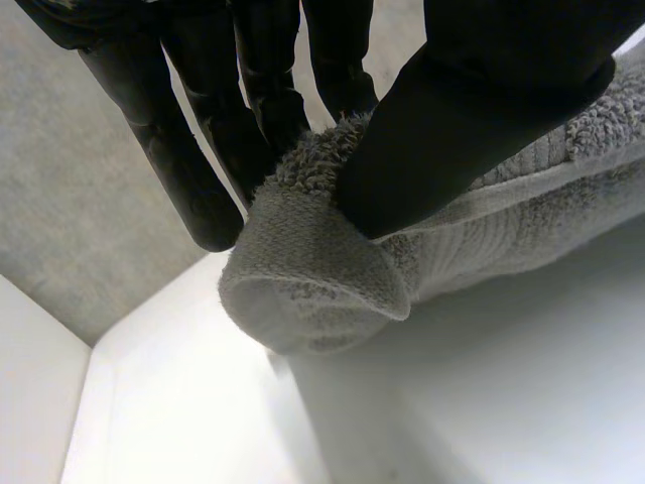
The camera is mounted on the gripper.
As far as I can tell, the spot at pixel (547, 427) is 0.223 m from the camera.
The z-distance from the camera to the spot at pixel (42, 130) is 0.610 m.
Measured from the camera, the farther of the spot at pixel (502, 427) and the spot at pixel (217, 371) is the spot at pixel (217, 371).
The spot at pixel (107, 311) lies at roughly 0.723 m from the camera.
A straight line from the spot at pixel (547, 427) to the spot at pixel (42, 130) would be 0.740 m long.
Between the spot at pixel (217, 371) and the spot at pixel (67, 285), the distance is 0.415 m.
The distance between the lens and the spot at pixel (67, 285) is 0.685 m.
